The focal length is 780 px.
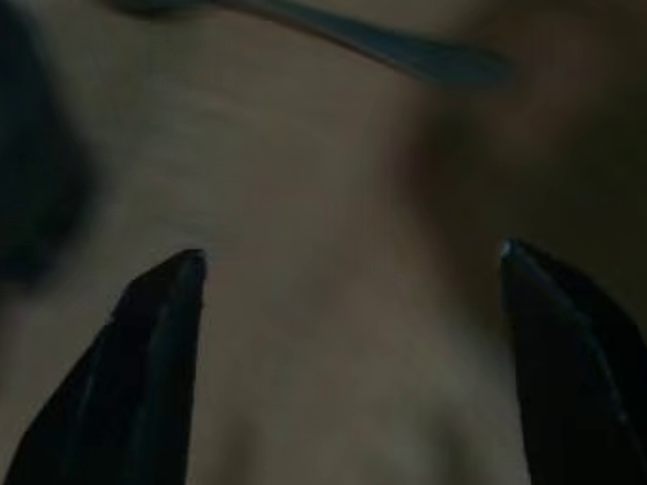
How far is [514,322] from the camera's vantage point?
0.342 feet

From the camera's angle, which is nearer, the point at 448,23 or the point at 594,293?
the point at 594,293

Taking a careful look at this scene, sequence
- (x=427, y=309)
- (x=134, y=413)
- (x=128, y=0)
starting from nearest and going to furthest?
(x=134, y=413), (x=427, y=309), (x=128, y=0)

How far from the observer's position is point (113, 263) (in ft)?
0.79

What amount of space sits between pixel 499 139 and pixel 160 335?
168 millimetres

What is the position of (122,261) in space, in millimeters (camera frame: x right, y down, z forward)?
(-62, 6, 240)

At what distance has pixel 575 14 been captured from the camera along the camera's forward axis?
253mm

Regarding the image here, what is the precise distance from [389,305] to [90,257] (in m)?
0.10

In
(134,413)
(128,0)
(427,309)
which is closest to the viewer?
(134,413)

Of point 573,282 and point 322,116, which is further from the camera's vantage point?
point 322,116

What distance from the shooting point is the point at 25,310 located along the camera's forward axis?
23.8cm

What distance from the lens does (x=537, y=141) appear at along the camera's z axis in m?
0.23

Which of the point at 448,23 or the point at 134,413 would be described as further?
the point at 448,23

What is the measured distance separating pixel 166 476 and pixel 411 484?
4.53 inches

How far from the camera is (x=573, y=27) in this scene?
250 millimetres

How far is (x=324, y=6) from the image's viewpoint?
0.923 ft

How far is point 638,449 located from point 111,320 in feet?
0.18

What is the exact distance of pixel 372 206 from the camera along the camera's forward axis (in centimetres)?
23.0

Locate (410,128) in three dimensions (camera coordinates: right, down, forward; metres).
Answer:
(0.027, -0.036, 0.243)

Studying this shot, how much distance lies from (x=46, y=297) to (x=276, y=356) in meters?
0.08

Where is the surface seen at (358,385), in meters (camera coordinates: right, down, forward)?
(0.009, 0.036, 0.203)

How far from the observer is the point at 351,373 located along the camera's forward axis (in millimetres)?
205
